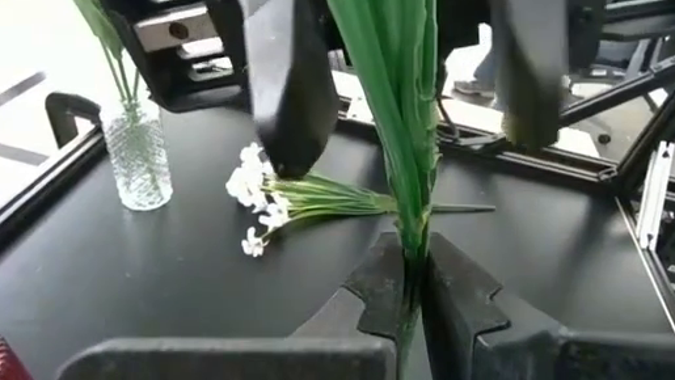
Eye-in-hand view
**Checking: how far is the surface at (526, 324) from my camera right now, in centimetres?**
6 cm

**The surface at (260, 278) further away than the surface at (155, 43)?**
Yep

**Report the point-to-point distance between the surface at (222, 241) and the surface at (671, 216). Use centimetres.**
68 cm

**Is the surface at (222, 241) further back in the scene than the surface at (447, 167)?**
Nope

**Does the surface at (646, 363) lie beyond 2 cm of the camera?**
Yep

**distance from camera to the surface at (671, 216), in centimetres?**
64 cm

